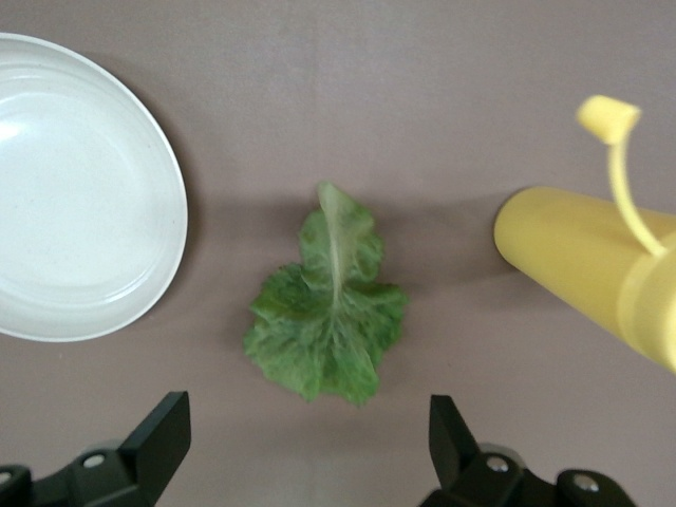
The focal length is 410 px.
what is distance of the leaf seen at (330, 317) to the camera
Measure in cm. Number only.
30.0

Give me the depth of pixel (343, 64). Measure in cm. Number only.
27.1

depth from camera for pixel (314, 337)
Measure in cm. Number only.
30.5

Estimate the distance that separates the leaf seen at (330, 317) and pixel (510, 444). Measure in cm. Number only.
21.2

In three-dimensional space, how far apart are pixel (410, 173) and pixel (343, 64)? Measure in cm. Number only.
8.6

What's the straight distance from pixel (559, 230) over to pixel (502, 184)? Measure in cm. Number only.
8.1

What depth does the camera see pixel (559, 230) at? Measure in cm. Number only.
22.6

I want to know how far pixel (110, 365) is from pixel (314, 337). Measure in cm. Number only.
17.0

